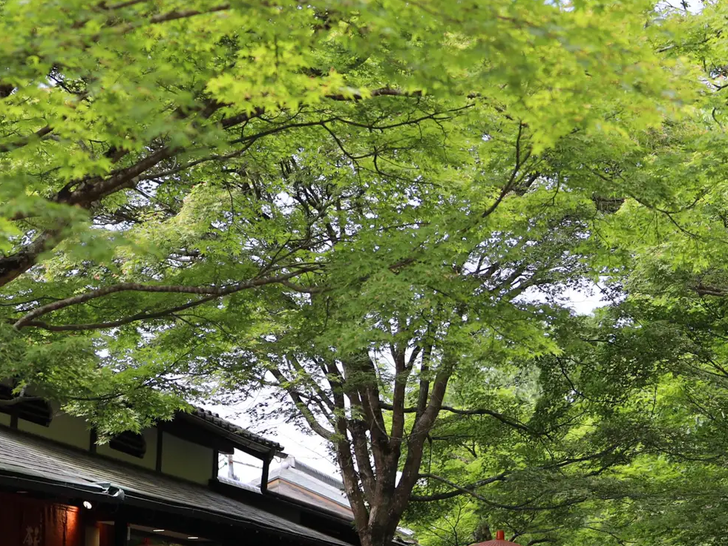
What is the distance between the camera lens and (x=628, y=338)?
18.6 m

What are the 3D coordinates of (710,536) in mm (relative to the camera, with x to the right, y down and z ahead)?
(5380, 4095, 20579)

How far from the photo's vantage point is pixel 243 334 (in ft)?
37.1

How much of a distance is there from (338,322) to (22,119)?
11.5 ft

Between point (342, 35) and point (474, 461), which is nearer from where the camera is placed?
point (342, 35)

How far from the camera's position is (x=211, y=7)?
17.8 ft

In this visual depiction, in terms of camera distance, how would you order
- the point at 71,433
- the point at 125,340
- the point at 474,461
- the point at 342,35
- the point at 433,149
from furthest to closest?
the point at 474,461 → the point at 71,433 → the point at 125,340 → the point at 433,149 → the point at 342,35

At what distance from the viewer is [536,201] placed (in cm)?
1165

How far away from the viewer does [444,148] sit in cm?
934

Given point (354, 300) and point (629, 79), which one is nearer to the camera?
point (629, 79)

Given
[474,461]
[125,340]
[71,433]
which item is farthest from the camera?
[474,461]

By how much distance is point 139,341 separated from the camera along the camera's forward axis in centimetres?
1246

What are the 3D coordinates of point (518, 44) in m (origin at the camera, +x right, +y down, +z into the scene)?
(0.64, -0.94, 5.54)

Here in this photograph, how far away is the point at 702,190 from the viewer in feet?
49.2

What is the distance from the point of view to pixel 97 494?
13974 millimetres

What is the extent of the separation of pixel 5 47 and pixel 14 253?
4436 millimetres

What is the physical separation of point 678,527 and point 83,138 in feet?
47.6

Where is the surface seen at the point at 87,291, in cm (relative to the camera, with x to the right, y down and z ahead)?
(-206, 14, 1008)

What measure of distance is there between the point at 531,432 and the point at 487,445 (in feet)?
6.64

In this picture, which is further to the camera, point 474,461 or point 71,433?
point 474,461

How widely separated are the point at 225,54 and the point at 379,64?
124 cm

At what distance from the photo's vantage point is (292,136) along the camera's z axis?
30.4 feet

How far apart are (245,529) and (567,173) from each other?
8312 mm
